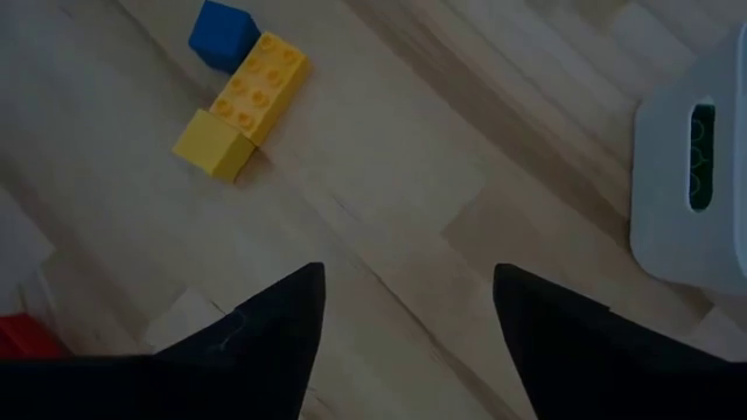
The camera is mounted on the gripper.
The vertical component of the yellow block at pixel (250, 105)'s offset from the gripper axis, in the wrist image, is 36 mm up.
The planar move that aligns the end effector with the blue cube at pixel (224, 36) is 102 mm left and 75 mm up.
The left/right displacement of the yellow block at pixel (250, 105) relative to the tool tip is 88 mm left.
The blue cube at pixel (224, 36) lies ahead of the gripper tips, along the gripper axis, by 151 mm.
Along where the gripper points, the separation between its tips and the yellow block at pixel (250, 105) is 142 mm.
